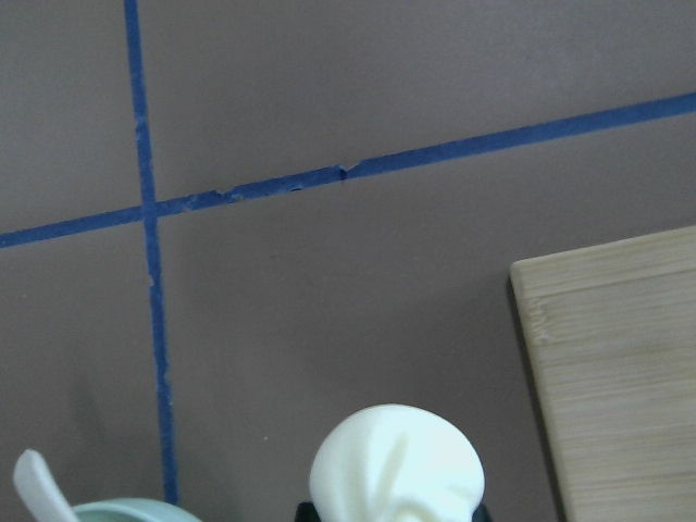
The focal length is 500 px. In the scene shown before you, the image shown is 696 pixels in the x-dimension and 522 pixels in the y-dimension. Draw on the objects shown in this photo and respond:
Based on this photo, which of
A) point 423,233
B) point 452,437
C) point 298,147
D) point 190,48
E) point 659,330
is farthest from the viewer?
point 190,48

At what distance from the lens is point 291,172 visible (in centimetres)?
30.6

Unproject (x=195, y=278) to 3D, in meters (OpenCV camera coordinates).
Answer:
(-0.097, 0.012, 0.316)

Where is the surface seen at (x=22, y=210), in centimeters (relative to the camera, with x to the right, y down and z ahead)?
(-23.2, -3.5, 35.6)

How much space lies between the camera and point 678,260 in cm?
23.9

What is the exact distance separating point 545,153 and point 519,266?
64 mm

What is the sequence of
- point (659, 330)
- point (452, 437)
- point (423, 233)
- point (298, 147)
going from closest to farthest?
point (452, 437) < point (659, 330) < point (423, 233) < point (298, 147)

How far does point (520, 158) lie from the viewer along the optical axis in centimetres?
27.4

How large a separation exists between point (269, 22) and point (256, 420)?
247mm

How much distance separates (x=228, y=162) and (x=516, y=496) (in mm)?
252

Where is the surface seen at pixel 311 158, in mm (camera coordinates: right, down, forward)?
(-23, -61, 304)

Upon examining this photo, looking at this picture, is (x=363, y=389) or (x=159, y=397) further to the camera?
(x=159, y=397)

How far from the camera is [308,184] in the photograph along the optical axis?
0.992 feet

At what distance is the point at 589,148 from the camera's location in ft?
0.871

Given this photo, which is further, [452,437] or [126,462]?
[126,462]

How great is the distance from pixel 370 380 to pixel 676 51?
0.778 ft

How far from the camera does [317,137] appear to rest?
0.997ft

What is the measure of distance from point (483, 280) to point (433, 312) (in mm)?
32

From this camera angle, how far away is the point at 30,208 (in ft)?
1.161

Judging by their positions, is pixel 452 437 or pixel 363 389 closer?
pixel 452 437

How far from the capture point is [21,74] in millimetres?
367

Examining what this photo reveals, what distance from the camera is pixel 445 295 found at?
0.910 feet

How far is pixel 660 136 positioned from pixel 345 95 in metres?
0.172
